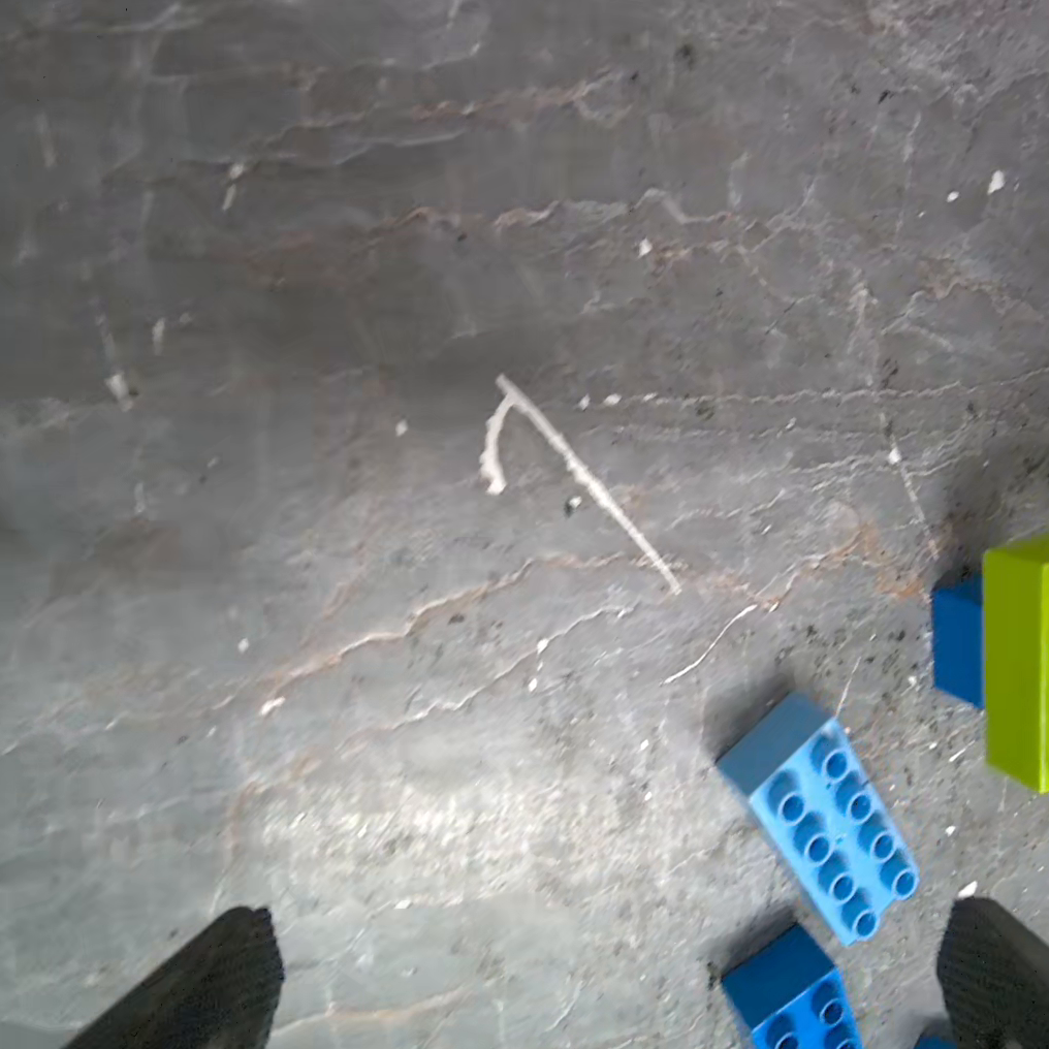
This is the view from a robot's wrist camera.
Q1. Width across the small blue brick @ column 792, row 769, please. Measure in centimetres.
A1. The breadth of the small blue brick @ column 792, row 769 is about 3.1 cm.

Q2. What is the longest dimension of the small blue brick @ column 792, row 769 in centimetres?
A2. The true length of the small blue brick @ column 792, row 769, not its pixel size, is 6.6 cm.

